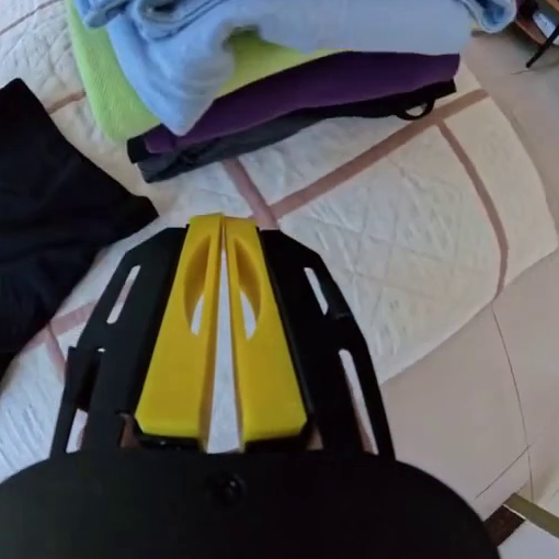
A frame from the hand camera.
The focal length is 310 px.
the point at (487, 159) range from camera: 0.282m
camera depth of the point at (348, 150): 0.260m
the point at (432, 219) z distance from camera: 0.267m
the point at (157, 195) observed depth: 0.234m
